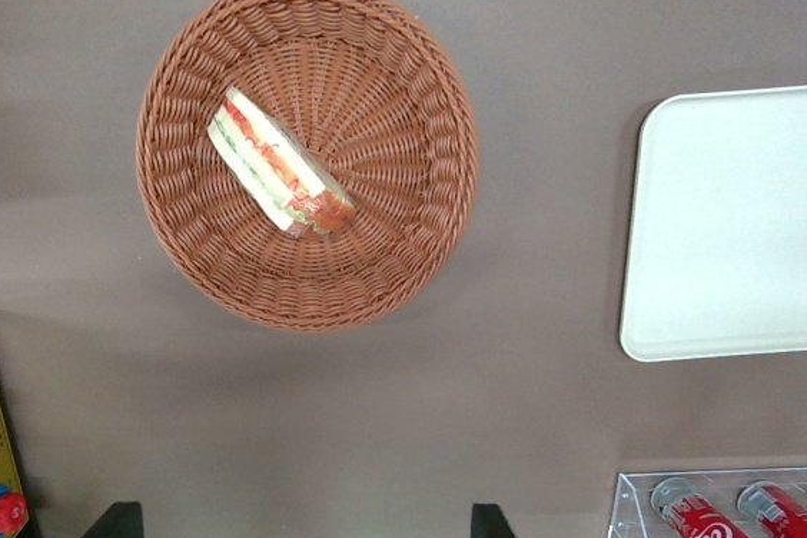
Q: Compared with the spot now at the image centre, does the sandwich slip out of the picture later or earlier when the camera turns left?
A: later
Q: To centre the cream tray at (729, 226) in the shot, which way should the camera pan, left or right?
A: right
